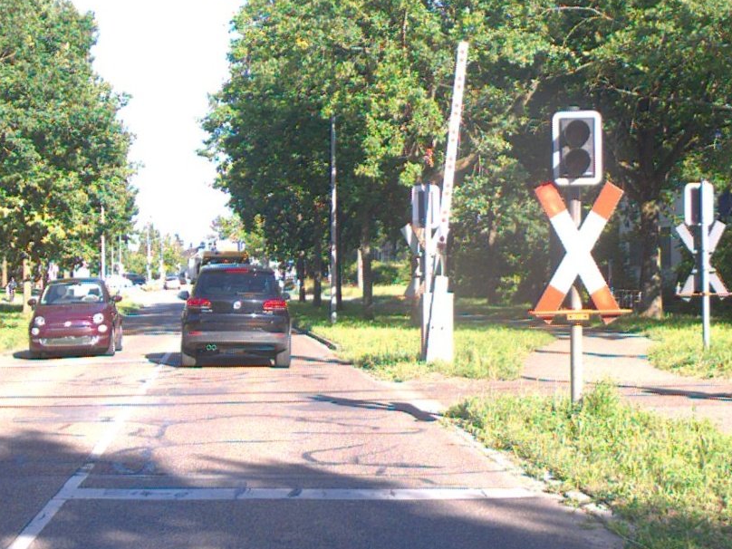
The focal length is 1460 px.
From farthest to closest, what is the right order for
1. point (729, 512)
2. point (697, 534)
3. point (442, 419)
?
point (442, 419) > point (729, 512) > point (697, 534)

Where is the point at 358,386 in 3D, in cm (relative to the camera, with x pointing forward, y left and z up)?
(1960, 11, -142)

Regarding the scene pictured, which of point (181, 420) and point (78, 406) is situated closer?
point (181, 420)

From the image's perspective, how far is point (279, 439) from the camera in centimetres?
1335

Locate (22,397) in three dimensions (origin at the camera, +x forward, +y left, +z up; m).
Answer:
(18.49, 4.39, -1.49)

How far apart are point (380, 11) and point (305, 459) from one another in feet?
70.4

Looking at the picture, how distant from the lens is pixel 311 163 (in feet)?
156

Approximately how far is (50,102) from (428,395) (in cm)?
1815

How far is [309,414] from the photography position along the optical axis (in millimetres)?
15787

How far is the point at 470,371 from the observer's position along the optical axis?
2104 centimetres

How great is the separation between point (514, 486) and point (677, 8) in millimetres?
21302

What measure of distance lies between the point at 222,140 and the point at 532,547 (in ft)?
134

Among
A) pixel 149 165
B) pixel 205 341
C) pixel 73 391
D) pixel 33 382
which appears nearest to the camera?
pixel 73 391

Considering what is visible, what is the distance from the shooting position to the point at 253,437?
1368 cm

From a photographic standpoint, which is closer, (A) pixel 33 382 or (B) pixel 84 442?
(B) pixel 84 442

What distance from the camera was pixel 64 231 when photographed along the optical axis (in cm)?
5655

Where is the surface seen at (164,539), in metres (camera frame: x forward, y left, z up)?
(8.25, 1.14, -1.43)

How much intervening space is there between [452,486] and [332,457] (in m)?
1.81

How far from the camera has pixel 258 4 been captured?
31.7 metres

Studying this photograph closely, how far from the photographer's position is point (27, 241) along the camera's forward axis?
5909cm

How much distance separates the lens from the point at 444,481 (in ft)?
35.6

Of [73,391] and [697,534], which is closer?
[697,534]

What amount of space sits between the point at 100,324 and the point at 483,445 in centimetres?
1641
